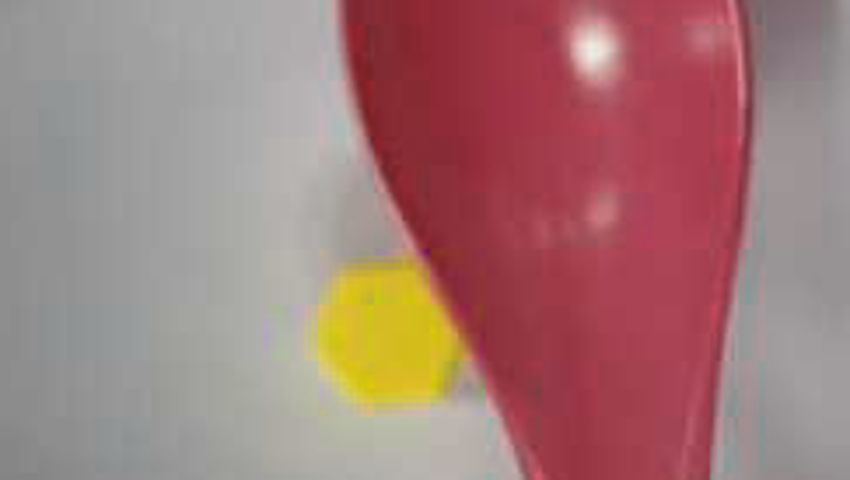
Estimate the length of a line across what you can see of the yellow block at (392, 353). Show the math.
Actual size ≈ 1.4 cm
Edges: (350, 269), (417, 403)
Size in the image = √((417 - 350)² + (403 - 269)²) = 150 px
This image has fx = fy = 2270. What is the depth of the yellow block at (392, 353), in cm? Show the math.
Distance from the camera = focal length · actual size / size in the image = 2270 · 1.4 / 150 = 21.2 cm
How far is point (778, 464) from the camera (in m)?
0.218
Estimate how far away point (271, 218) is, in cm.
21.6
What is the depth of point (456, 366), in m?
0.216
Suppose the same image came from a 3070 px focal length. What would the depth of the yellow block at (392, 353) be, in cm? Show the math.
Distance from the camera = focal length · actual size / size in the image = 3070 · 1.4 / 150 = 28.7 cm
